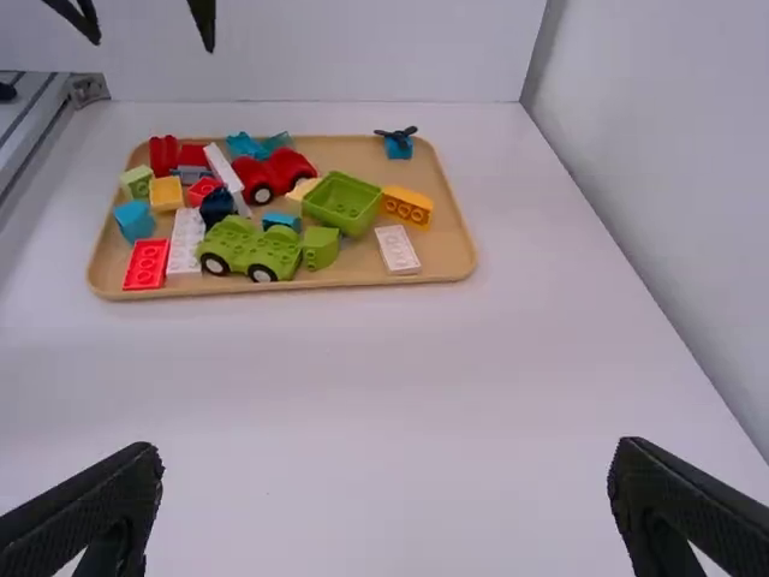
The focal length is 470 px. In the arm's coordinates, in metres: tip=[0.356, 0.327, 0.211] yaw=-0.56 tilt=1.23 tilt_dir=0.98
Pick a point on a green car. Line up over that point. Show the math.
Green car: pixel (250, 251)
Where the gripper would land: below the image
Gap right in the image ~ -0.114 m
Gap up in the image ~ 0.301 m
Image right, in the arm's axes = (cos(yaw), sin(yaw)) = (cos(-0.56), sin(-0.56)) = (0.847, -0.531)
Image up, in the arm's axes = (-sin(yaw), cos(yaw)) = (0.531, 0.847)
Move = gap right * image right + gap up * image up = -0.114 * (0.847, -0.531) + 0.301 * (0.531, 0.847) = (0.063, 0.315) m
Goal = tip + move = (0.356, 0.327) + (0.063, 0.315) = (0.419, 0.642) m
Length of the move = sqrt(0.063**2 + 0.315**2) = 0.321 m
Lined up already (within 0.02 m)? 0.321 >= 0.02, so no
